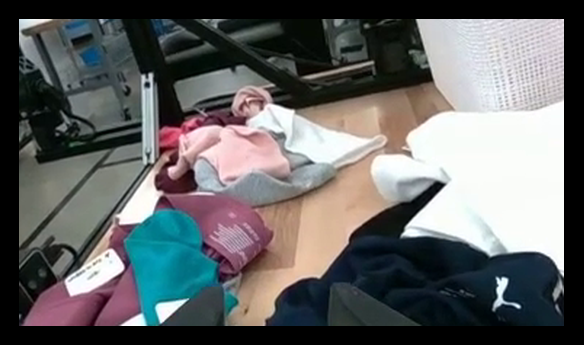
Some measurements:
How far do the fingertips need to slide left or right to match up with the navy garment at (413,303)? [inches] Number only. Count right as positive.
+3.0
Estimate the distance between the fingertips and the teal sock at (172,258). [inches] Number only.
10.5
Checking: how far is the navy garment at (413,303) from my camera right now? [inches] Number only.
8.6
